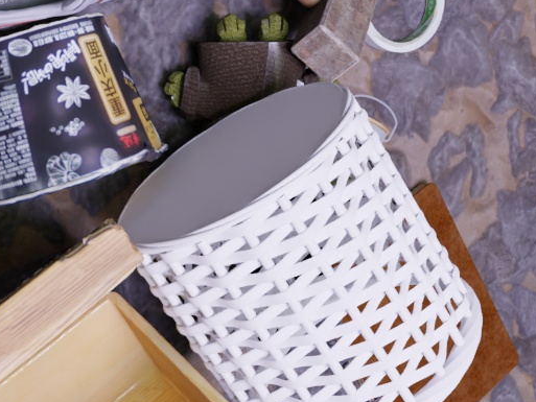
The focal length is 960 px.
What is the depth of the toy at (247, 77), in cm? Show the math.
Opposite edges: (162, 92), (360, 22)
Physical span across the line of sight ~ 16.9 cm
Span in pixels = sqrt((360 - 162)**2 + (92 - 22)**2) = 210 px
Depth = focal length * physical span / span in pixels = 960 * 16.9 / 210 = 77.3 cm
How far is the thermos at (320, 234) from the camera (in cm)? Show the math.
Opposite edges: (320, 83), (320, 386)
Physical span across the line of sight ~ 26.1 cm
Span in pixels = 386 - 83 = 303 px
Depth = focal length * physical span / span in pixels = 960 * 26.1 / 303 = 82.7 cm
